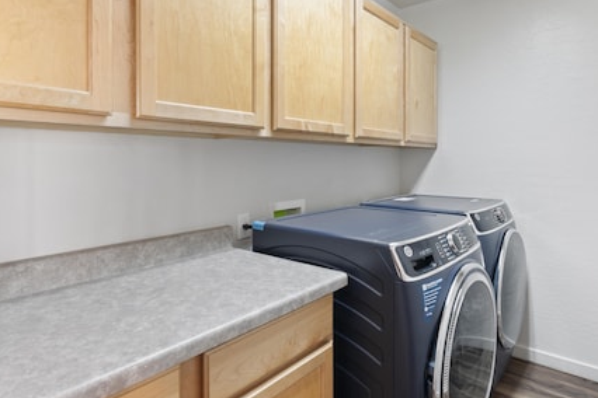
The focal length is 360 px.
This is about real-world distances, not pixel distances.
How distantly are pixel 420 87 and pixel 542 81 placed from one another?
0.75 metres

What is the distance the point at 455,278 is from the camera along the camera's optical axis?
127 cm

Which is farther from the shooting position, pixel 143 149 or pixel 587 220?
pixel 587 220

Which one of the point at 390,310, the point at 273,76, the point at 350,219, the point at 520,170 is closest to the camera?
the point at 390,310

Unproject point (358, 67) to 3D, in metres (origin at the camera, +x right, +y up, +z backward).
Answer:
(0.31, 0.66, -1.75)

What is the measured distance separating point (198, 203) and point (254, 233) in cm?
27

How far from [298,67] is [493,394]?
78.4 inches

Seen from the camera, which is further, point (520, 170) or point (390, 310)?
point (520, 170)

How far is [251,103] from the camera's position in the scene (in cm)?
131

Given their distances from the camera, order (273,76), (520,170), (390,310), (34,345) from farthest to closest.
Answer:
(520,170) → (273,76) → (390,310) → (34,345)

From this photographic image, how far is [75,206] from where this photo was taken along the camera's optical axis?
128 centimetres

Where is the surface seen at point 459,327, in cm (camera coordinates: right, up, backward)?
(58, -45, -128)

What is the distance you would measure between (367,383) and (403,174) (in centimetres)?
189

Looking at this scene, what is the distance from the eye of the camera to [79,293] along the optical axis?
3.84ft

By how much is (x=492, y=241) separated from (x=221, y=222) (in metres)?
1.32

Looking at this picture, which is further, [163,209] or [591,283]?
[591,283]

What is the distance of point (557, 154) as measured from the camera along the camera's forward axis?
2006 mm

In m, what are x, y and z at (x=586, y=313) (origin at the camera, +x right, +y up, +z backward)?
(1.68, -0.67, -2.00)

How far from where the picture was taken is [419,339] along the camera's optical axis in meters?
1.14

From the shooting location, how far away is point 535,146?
82.2 inches

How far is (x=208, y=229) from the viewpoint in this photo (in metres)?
1.61

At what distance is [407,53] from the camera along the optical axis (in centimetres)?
212

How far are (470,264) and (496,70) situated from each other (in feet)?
4.99
